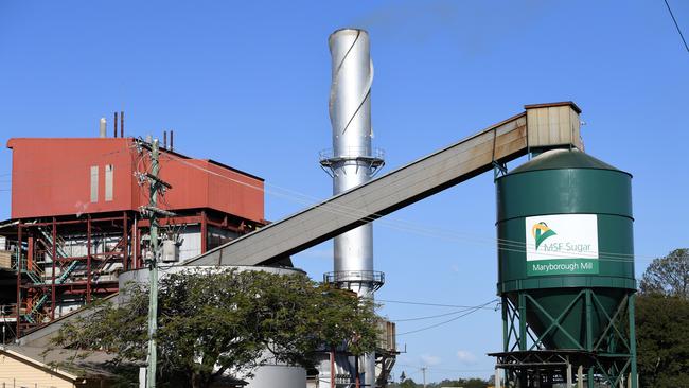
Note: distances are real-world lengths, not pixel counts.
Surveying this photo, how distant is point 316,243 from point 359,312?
11024mm

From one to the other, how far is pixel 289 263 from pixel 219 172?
356 inches

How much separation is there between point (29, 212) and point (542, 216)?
4181 cm

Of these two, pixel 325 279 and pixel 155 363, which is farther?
pixel 325 279

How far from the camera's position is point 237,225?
76062mm

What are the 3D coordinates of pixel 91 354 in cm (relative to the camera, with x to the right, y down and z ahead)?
(-1046, 664, 4353)

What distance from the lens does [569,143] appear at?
47.7 metres

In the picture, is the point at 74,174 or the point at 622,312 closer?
the point at 622,312

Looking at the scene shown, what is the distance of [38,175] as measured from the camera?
73.4 meters

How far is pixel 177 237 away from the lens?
66062 mm

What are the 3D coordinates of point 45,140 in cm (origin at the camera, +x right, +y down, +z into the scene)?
(-2102, -376, 7388)

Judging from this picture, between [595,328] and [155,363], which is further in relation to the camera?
[595,328]

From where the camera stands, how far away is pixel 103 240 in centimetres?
7338

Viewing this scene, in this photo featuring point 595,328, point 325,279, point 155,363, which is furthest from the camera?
point 325,279

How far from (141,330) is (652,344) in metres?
49.5

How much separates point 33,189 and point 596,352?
44620 millimetres

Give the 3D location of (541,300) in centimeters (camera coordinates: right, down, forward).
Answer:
(834, 452, 4466)

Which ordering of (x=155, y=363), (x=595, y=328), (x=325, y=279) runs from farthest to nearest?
1. (x=325, y=279)
2. (x=595, y=328)
3. (x=155, y=363)

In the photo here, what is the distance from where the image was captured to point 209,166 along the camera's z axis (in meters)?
72.8

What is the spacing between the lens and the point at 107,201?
235ft

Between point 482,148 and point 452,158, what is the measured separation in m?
1.50

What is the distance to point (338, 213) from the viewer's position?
166 feet

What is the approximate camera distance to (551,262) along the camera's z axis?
145 feet
